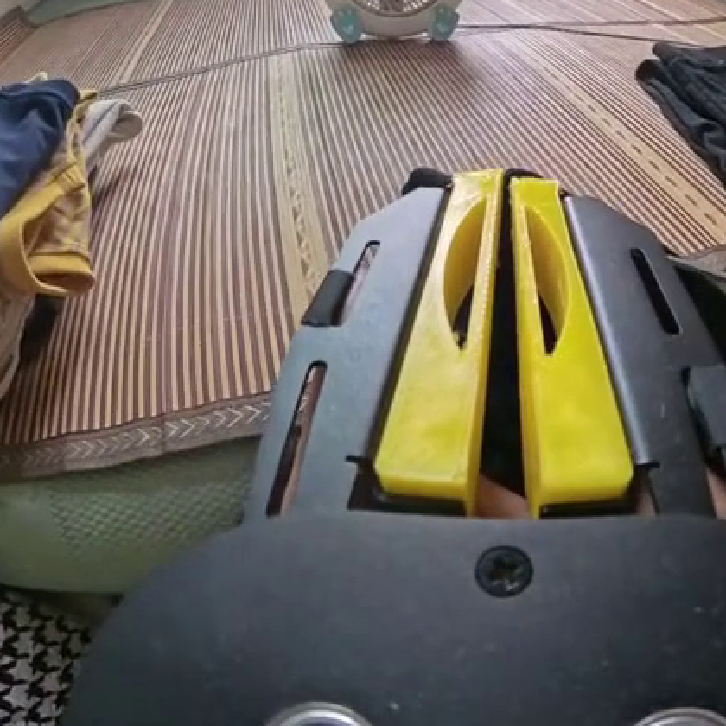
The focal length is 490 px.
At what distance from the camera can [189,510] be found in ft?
1.385

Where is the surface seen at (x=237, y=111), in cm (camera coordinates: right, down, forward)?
(-22.3, -38.3, 71.9)

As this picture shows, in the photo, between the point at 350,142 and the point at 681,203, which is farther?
the point at 350,142

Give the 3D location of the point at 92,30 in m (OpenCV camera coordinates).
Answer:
(-0.889, -0.868, 1.147)

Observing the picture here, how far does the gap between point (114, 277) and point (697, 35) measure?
1.330 metres

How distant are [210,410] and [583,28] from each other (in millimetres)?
1114

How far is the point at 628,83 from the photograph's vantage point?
684 mm

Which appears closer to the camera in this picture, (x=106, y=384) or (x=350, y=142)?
(x=106, y=384)

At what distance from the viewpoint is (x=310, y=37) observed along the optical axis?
906 millimetres

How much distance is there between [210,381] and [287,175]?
0.300 meters

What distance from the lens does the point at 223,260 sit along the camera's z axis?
0.528m

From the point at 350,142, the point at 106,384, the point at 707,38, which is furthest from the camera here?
the point at 707,38

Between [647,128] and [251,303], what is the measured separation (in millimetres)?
630

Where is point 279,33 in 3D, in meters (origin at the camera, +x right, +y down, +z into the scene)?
(-0.236, -0.715, 0.946)

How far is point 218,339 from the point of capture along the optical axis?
47.3 centimetres

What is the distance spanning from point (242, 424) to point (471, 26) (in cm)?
99.2

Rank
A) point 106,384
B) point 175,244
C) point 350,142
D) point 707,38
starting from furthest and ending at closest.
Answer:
point 707,38 > point 350,142 > point 175,244 > point 106,384

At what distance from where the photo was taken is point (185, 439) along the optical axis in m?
0.426

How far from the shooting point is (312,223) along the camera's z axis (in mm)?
553

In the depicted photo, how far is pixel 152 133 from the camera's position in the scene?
2.343 feet

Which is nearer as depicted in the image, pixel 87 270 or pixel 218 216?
pixel 87 270

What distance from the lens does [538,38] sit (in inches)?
32.44

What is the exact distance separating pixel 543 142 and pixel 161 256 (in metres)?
0.528
